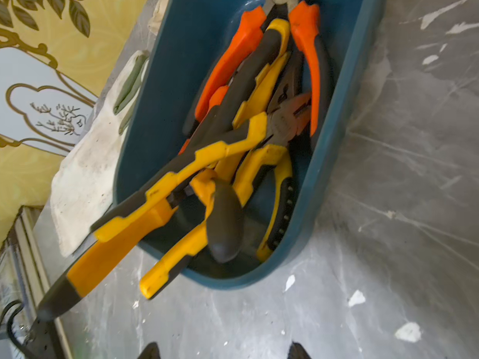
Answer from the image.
- Euclidean distance to the blue storage box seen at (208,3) from fingertips: 26.3 centimeters
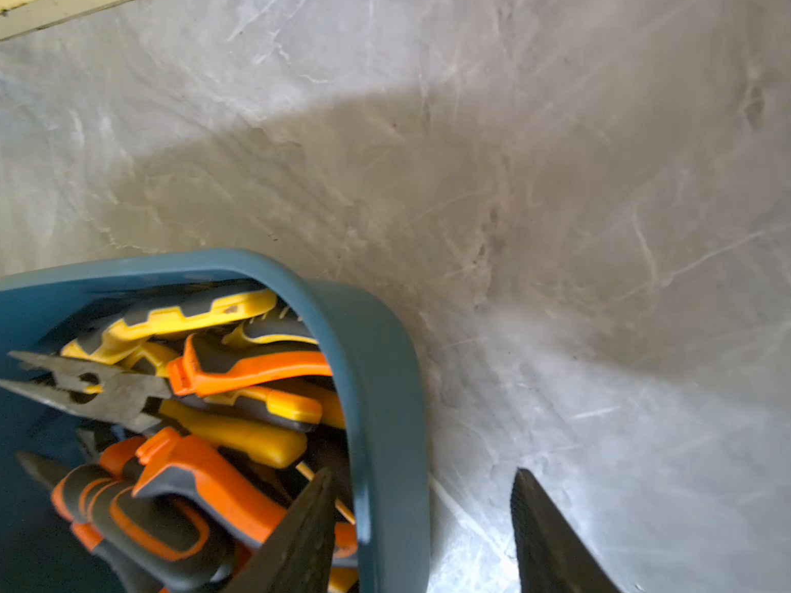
- Euclidean distance to the dark teal storage box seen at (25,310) from fingertips: 18.4 centimeters
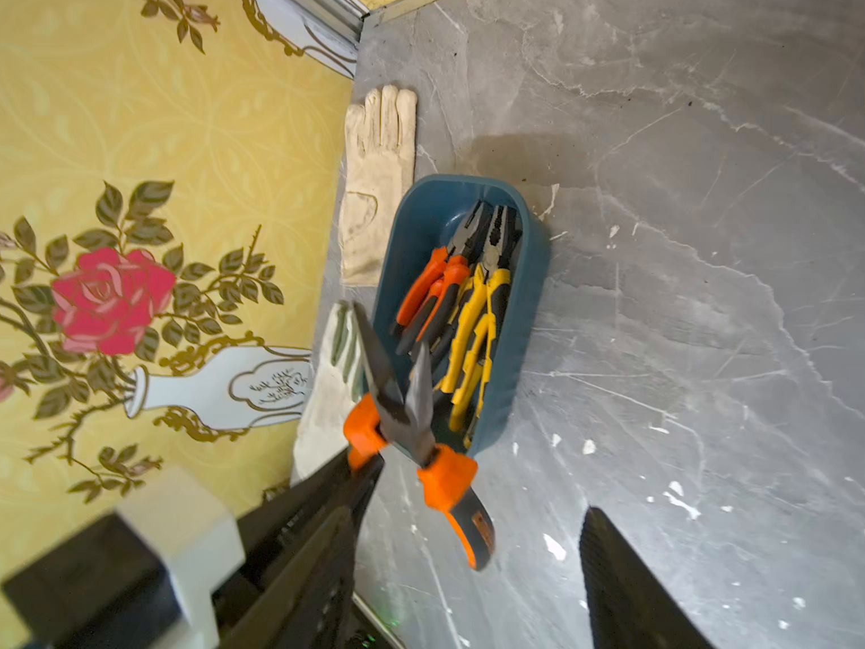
- Euclidean distance to the pliers seen at (420,317) from fingertips: 28.7 centimeters
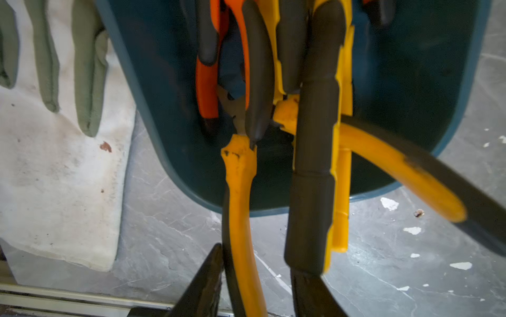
- Euclidean distance to the white cloth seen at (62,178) from fingertips: 20.3 centimeters
